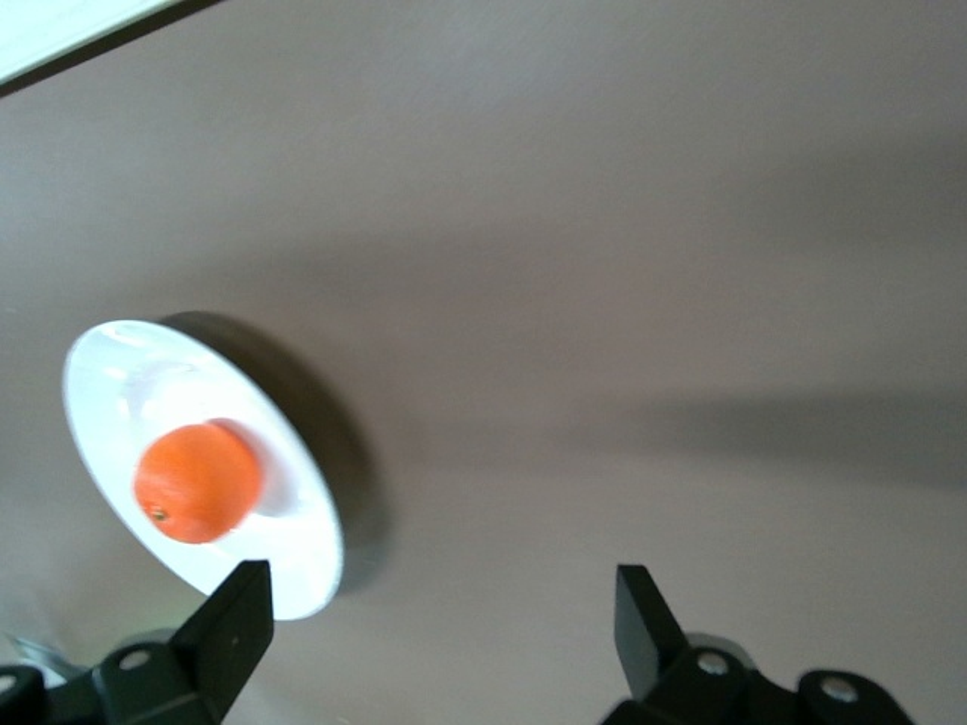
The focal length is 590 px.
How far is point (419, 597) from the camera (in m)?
0.37
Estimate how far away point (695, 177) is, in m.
0.20
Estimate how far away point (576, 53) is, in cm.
20.1
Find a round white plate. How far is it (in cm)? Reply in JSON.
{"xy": [123, 379], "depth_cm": 37.4}
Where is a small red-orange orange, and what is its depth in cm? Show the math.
Location: (195, 479)
Edges: (162, 436), (236, 526)
Span in pixels = √((236 − 162)² + (526 − 436)²) = 117 px
True span ≈ 7.0 cm
Distance = focal length × true span / span in pixels = 590 × 7.0 / 117 = 35.3 cm
